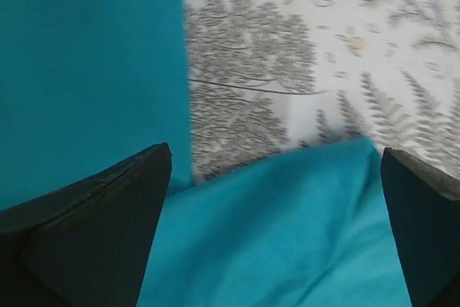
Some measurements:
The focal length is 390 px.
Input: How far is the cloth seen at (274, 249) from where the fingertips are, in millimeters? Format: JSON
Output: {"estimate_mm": 80}
